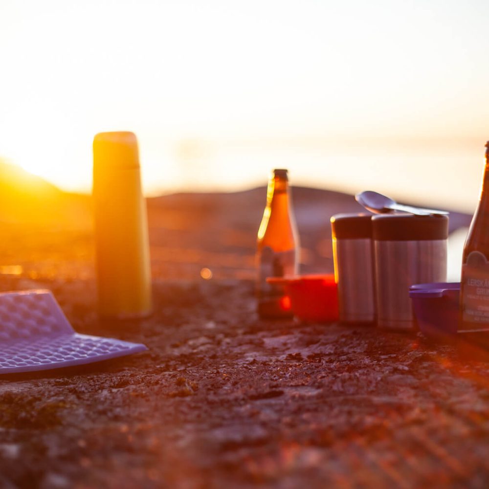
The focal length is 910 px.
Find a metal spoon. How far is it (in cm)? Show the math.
Pixel: (390, 205)
Edges: (355, 198), (447, 213)
Span in pixels = sqrt((447 - 355)^2 + (213 - 198)^2) = 93 px
True span: about 11.9 cm
Depth = focal length * true span / span in pixels = 910 * 11.9 / 93 = 116.4 cm
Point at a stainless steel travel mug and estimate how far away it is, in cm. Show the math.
Pixel: (406, 262)
Edges: (388, 327), (418, 216)
Span in pixels = sqrt((418 - 388)^2 + (327 - 216)^2) = 115 px
True span: about 14.5 cm
Depth = focal length * true span / span in pixels = 910 * 14.5 / 115 = 114.7 cm
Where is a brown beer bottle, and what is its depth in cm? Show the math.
Pixel: (277, 247)
Edges: (271, 318), (281, 169)
Span in pixels = sqrt((281 - 271)^2 + (318 - 169)^2) = 149 px
True span: about 22.8 cm
Depth = focal length * true span / span in pixels = 910 * 22.8 / 149 = 139.2 cm
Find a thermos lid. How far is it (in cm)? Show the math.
Pixel: (410, 227)
Edges: (372, 227), (448, 227)
Span in pixels = 448 - 372 = 76 px
True span: about 9.4 cm
Depth = focal length * true span / span in pixels = 910 * 9.4 / 76 = 112.6 cm
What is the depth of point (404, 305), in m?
1.148
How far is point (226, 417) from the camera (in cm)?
87.7
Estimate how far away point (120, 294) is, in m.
1.454
